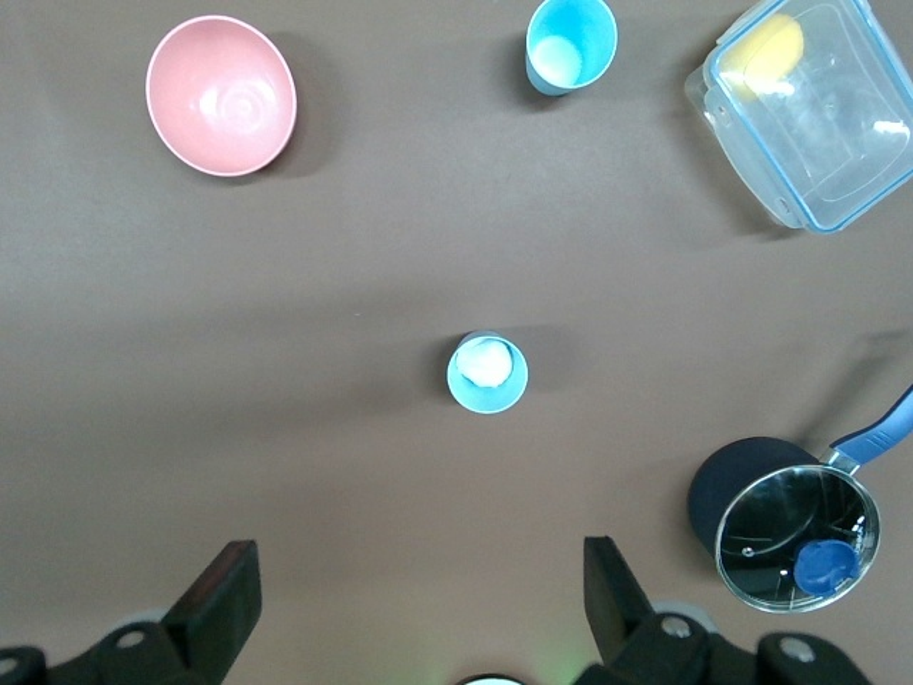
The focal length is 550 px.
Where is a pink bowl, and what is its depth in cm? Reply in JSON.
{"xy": [220, 86], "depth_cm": 52.4}
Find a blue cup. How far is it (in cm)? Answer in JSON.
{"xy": [572, 34], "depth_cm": 52.1}
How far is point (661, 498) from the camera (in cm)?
64.0
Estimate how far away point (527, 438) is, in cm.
62.1
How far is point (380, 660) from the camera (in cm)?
68.7
